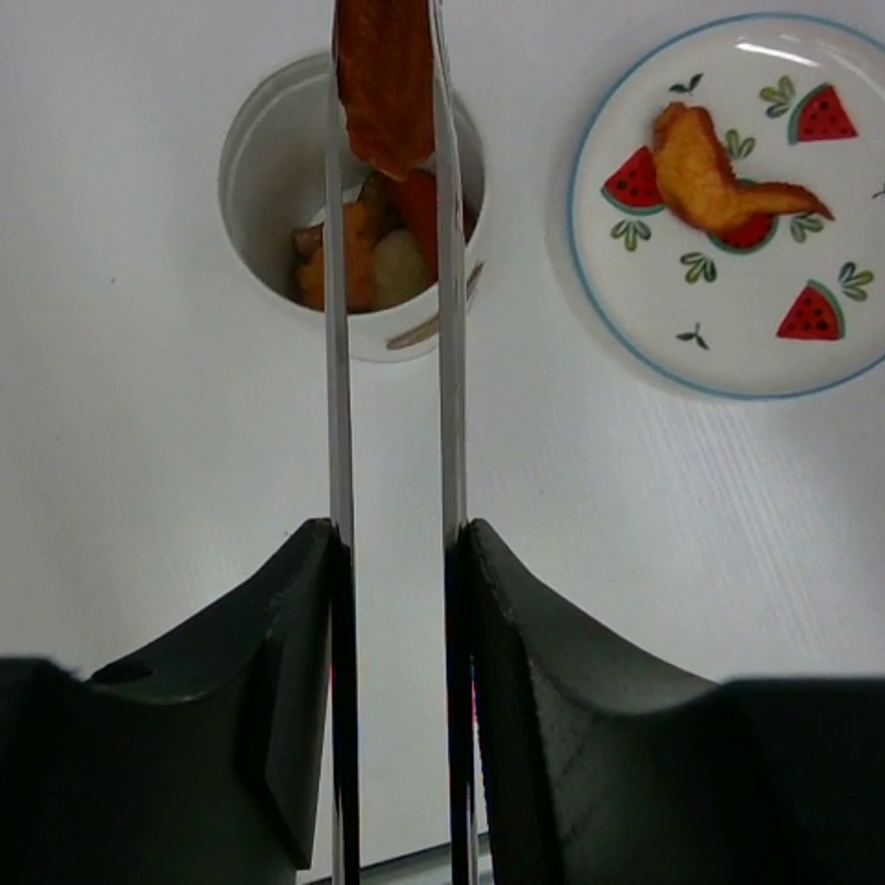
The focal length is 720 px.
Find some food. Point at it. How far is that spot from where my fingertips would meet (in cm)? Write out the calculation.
Where the fingertips would meet: pixel (397, 536), depth ≈ 14.9 cm
Food: pixel (380, 35), depth ≈ 18.6 cm
Ahead = object depth − fingertip depth = 18.6 − 14.9 = 3.7 cm
Right of the fingertips ≈ -0.4 cm
Down from the fingertips ≈ -12.5 cm
Straight-line distance = √(ahead² + right² + down²) = √(3.7² + (-0.4)² + (-12.5)²) = 13.0 cm
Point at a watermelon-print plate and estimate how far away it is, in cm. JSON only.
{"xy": [786, 305], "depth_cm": 39.2}
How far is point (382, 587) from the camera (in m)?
0.421
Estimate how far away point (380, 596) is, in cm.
42.1
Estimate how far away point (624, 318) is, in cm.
39.8
